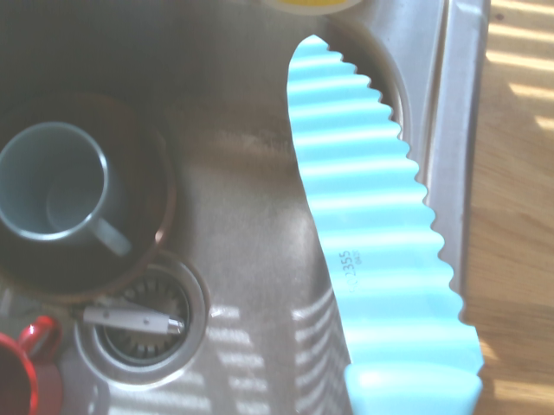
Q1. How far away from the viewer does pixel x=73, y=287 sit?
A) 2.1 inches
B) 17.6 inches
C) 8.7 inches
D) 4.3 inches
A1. B

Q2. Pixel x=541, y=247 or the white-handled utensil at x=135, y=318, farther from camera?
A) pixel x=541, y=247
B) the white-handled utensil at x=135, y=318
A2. B

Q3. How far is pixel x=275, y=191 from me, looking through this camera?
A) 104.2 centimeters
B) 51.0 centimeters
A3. B

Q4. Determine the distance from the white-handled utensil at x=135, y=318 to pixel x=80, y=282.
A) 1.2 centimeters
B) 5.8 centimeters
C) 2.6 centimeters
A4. B

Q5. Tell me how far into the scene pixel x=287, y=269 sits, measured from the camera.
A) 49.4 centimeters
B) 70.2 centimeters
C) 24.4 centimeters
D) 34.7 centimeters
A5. A

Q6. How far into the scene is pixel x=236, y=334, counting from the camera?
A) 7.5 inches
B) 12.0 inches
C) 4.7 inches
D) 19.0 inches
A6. D

